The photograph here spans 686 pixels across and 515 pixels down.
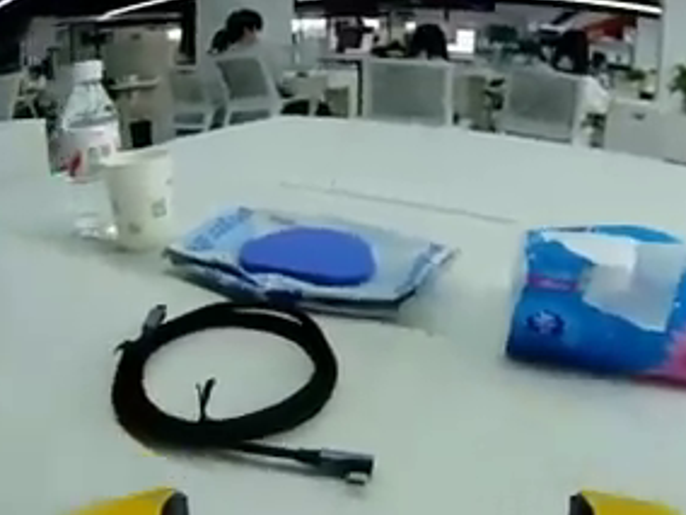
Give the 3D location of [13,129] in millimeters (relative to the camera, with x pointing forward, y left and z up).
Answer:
(1930, 1500, 591)

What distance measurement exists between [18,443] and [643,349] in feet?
1.124

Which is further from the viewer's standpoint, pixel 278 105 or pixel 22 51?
pixel 22 51

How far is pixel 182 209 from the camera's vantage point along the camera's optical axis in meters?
0.572

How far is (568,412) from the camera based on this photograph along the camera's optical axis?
0.242 m

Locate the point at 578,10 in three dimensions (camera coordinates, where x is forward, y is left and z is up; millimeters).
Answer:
(4979, -2677, 2873)

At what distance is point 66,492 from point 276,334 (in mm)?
164

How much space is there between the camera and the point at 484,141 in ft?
3.325

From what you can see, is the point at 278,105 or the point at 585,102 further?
the point at 278,105

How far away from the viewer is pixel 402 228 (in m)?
0.499

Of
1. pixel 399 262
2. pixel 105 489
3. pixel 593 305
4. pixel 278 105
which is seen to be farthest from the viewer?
pixel 278 105

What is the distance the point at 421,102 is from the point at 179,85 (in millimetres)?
2156

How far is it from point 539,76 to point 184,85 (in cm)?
268.1

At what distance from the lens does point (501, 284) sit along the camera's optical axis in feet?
1.263

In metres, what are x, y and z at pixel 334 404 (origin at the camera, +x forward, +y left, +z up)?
(0.255, 0.005, -0.075)

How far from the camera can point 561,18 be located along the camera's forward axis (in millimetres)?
5082

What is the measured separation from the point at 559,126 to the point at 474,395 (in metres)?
2.894

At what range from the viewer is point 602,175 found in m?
0.767

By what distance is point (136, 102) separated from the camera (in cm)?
430.3

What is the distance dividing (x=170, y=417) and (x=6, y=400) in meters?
0.114

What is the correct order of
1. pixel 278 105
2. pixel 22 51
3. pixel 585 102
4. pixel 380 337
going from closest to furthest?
pixel 380 337 → pixel 585 102 → pixel 278 105 → pixel 22 51

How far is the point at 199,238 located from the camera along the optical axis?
42.1 centimetres

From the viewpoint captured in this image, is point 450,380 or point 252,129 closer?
point 450,380
